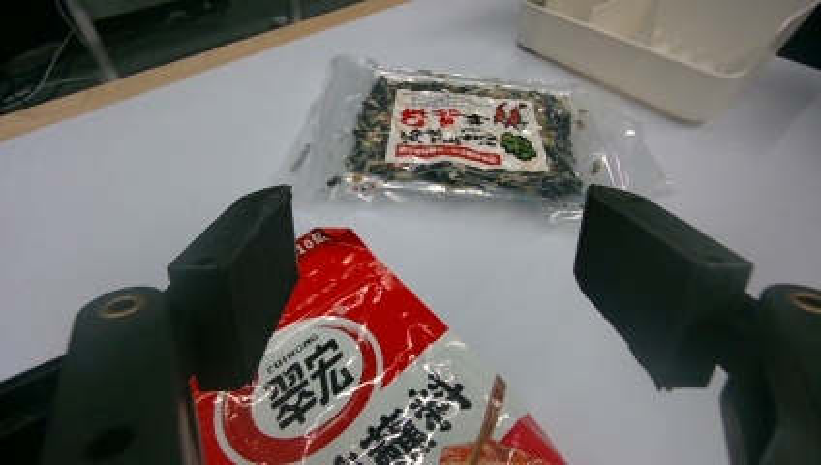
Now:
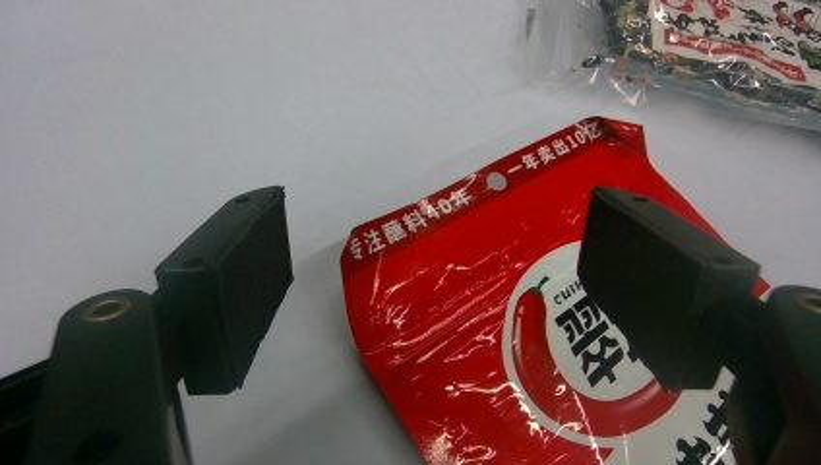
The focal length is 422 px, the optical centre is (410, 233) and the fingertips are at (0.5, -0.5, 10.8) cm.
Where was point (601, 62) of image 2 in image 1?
[340, 181]
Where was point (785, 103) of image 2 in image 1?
[479, 185]
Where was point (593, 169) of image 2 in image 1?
[319, 265]
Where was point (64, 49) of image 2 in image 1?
out of view
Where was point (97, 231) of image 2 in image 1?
out of view
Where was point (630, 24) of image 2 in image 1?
[372, 145]
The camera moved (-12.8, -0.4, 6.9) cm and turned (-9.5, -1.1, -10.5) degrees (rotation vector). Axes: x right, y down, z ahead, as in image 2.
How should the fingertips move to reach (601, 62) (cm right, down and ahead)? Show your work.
In image 1: (340, 181)
Lens distortion: small
With the camera's turn undone = (340, 181) rotated by (9.5, 1.1, 10.5) degrees = (363, 97)
Shift in x = 363 − 601 = -238 px
Pixels from centre = 363 − 410 = -47 px
Depth = (focal length × move right − pixels from centre × move ahead) ÷ shift = (422 × (-12.8) − (-47) × 6.9) ÷ (-238) = (-5401.6 − (-324.3)) ÷ (-238) = -5077.3 ÷ (-238) = 21.3 cm
Right of the camera = (x − centre x) × depth ÷ focal length = (601 − 410) × 21.3 ÷ 422 = 9.6 cm
Down from the camera = (y − centre y) × depth ÷ focal length = (62 − 233) × 21.3 ÷ 422 = -8.6 cm
From the fingertips = (right, down, depth) − fingertips = (9.6, -8.6, 21.3) − (0.5, -0.5, 10.8) = (9.1, -8.1, 10.5) cm
Would the fingertips close on that exact spot? no
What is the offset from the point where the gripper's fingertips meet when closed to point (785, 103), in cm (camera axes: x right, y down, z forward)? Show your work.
In image 1: (479, 185)
Lens distortion: small
With the camera's turn undone = (479, 185) rotated by (9.5, 1.1, 10.5) degrees = (504, 127)
Shift in x = 504 − 785 = -281 px
Pixels from centre = 504 − 410 = 94 px
Depth = (focal length × move right − pixels from centre × move ahead) ÷ shift = (422 × (-12.8) − 94 × 6.9) ÷ (-281) = (-5401.6 − 648.6) ÷ (-281) = -6050.2 ÷ (-281) = 21.5 cm
Right of the camera ≈ 19.3 cm
Down from the camera ≈ -6.7 cm
From the fingertips = (right, down, depth) − fingertips = (19.3, -6.7, 21.5) − (0.5, -0.5, 10.8) = (18.8, -6.2, 10.7) cm
Would the fingertips close on that exact spot? no
